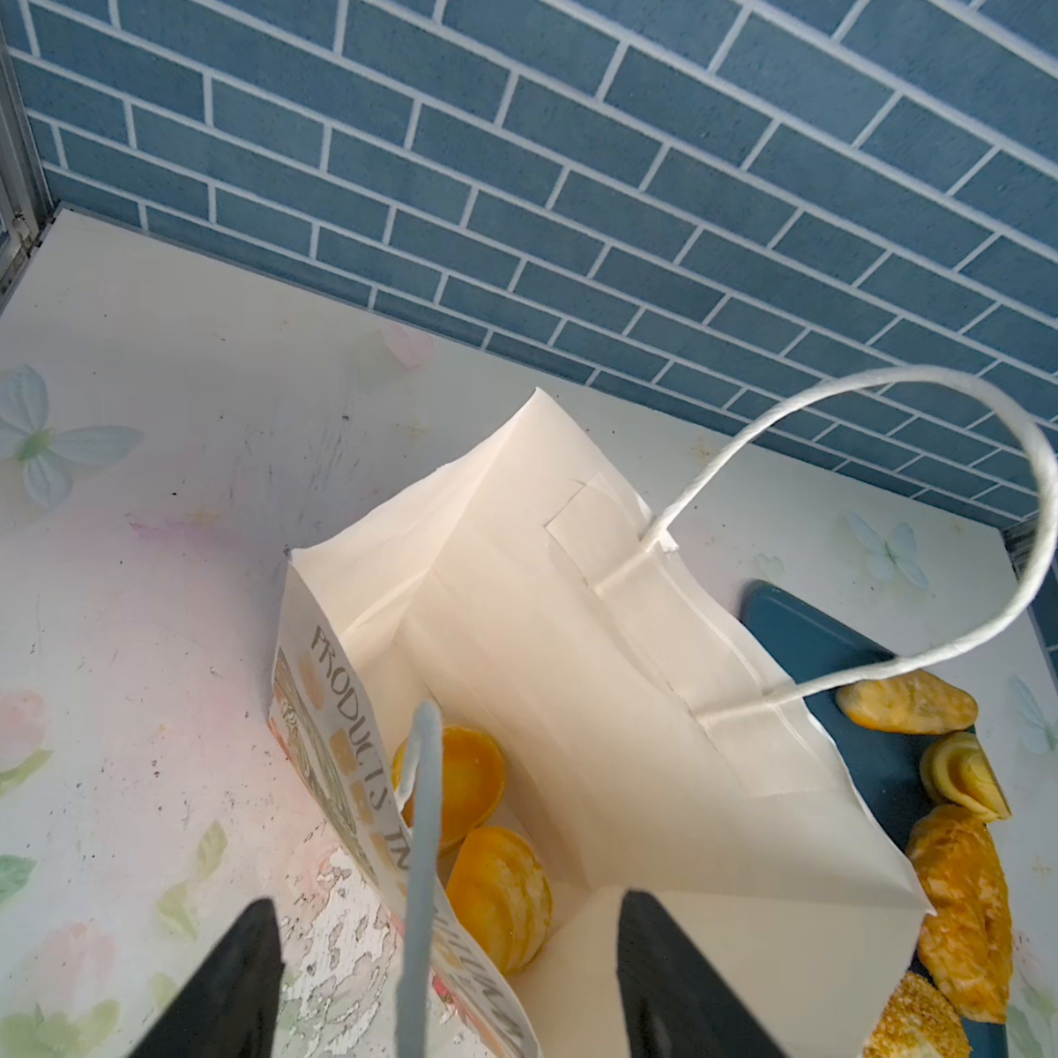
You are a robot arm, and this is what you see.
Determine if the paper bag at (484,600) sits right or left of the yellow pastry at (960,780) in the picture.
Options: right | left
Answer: left
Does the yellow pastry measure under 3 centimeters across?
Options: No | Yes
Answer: No
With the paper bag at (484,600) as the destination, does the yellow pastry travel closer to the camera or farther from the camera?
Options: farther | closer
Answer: closer
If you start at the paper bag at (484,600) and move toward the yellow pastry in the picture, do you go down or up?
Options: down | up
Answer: down
